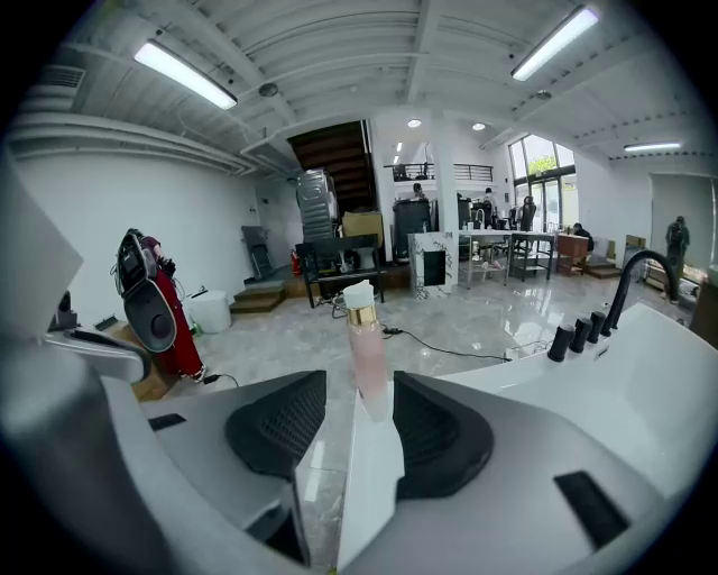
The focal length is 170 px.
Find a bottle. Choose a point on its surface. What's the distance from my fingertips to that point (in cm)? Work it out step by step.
Where the fingertips would meet: pixel (349, 368), depth ~ 10.7 cm
Bottle: pixel (365, 328), depth ~ 21.4 cm
Forward = object depth - fingertip depth = 21.4 - 10.7 = 10.7 cm
Right of the fingertips ~ 1.4 cm
Down from the fingertips ~ -0.1 cm
Distance = sqrt(forward**2 + right**2 + down**2) = sqrt(10.7**2 + 1.4**2 + (-0.1)**2) = 10.8 cm
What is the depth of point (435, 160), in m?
1.950
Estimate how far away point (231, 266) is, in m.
2.612
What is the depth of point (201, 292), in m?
1.907
